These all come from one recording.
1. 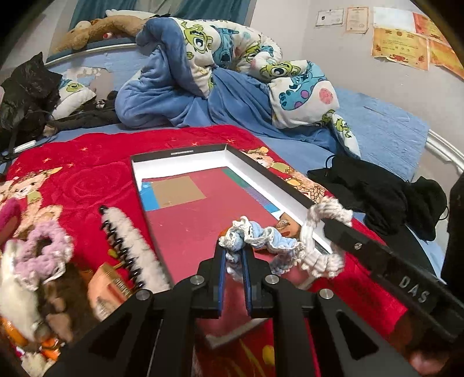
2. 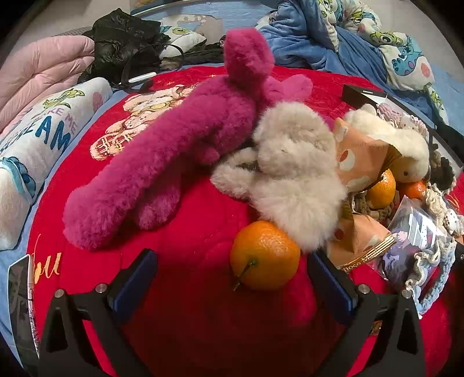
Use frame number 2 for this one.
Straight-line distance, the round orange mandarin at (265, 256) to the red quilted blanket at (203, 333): 5.5 cm.
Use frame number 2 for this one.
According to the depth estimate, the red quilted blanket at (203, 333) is 7.4 cm from the camera.
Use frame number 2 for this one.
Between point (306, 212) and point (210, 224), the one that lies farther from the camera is point (210, 224).
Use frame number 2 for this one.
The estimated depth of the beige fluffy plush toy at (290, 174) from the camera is 8.4 cm.
